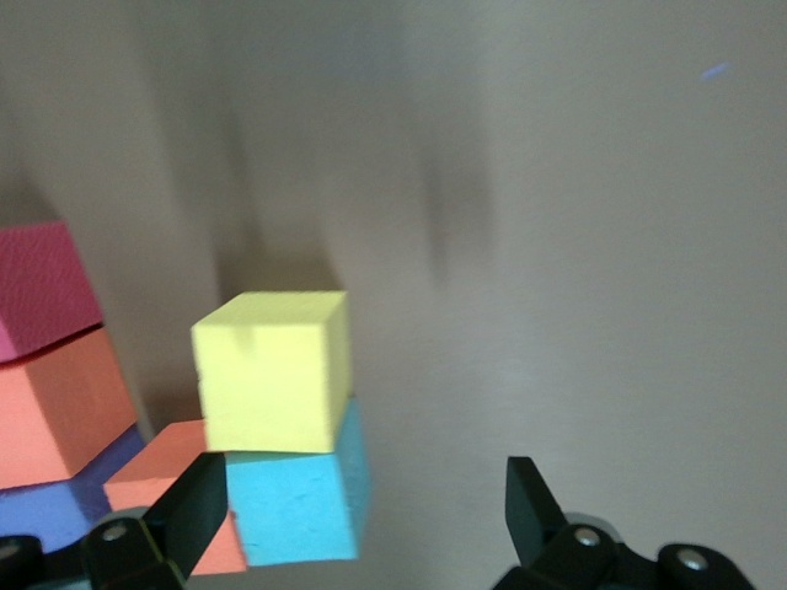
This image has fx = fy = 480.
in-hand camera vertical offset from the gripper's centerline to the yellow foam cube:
Up by 0.036 m
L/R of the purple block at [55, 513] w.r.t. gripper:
Left
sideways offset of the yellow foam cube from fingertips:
Left by 0.044 m
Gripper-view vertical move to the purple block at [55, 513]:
Down
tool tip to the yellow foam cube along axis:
0.046 m
